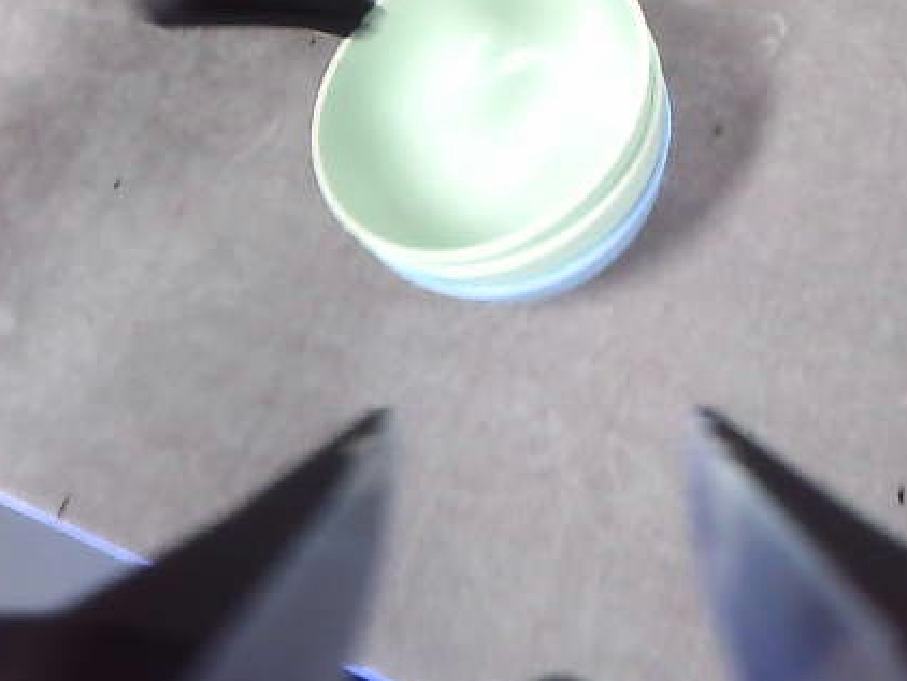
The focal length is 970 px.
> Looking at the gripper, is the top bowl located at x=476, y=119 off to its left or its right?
left
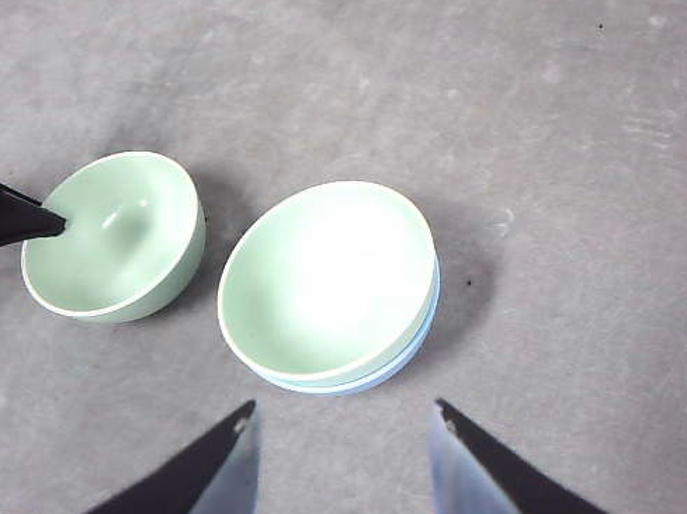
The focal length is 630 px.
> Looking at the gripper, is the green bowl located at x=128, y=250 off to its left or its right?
left
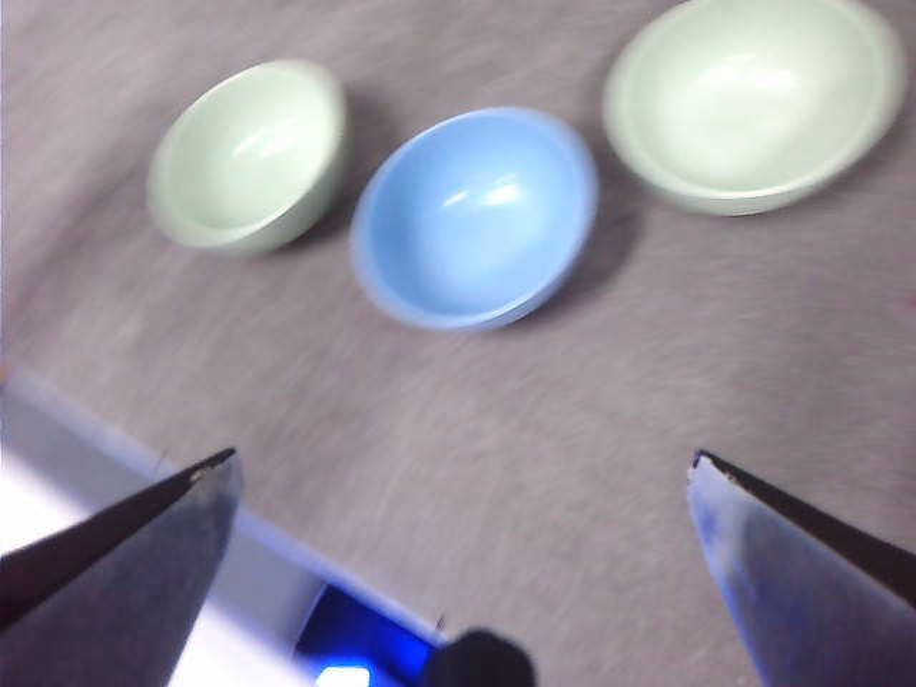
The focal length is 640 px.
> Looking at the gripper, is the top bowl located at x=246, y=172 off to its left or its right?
left
